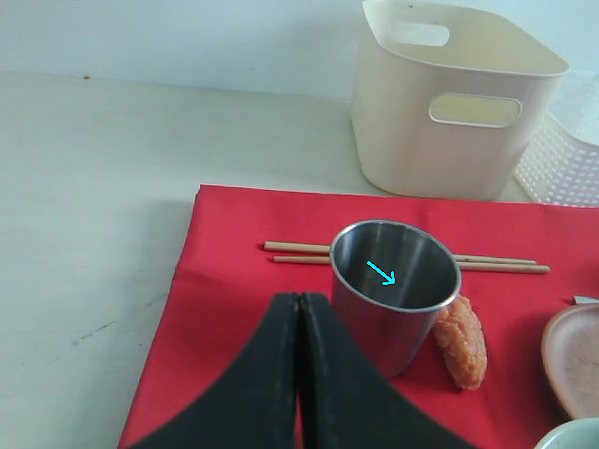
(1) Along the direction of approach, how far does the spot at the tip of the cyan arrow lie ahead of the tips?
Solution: 17.9 centimeters
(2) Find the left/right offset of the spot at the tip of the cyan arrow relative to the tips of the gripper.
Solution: 6.4 centimeters to the right
